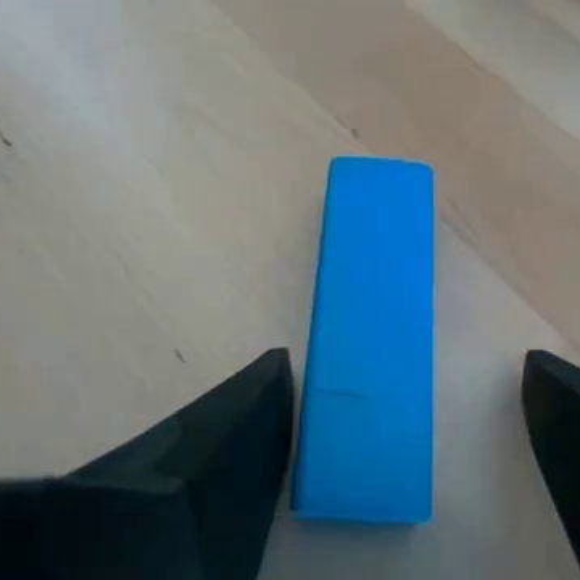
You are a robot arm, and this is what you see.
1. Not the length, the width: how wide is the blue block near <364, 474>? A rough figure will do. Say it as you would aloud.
Twenty-four millimetres.
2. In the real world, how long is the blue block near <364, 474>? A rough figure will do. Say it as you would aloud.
Seventy-five millimetres.
